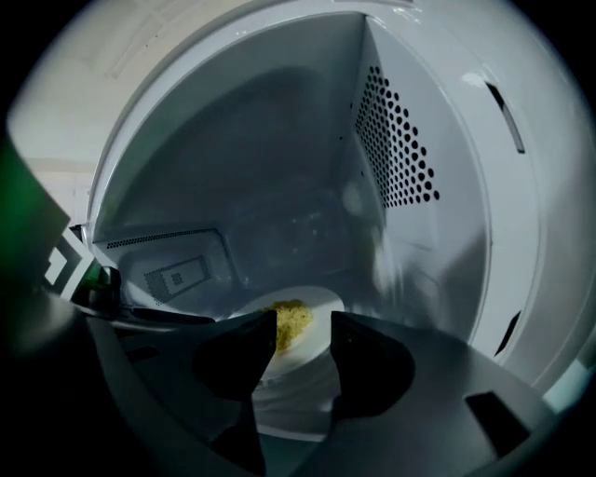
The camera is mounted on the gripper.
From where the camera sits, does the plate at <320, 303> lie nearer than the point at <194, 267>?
Yes.
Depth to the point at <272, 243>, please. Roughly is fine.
32 centimeters.
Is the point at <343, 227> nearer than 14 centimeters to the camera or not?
No.
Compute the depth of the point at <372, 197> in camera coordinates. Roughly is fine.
9 centimeters.
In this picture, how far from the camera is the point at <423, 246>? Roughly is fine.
5 centimeters.
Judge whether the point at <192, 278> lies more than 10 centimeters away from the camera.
Yes.
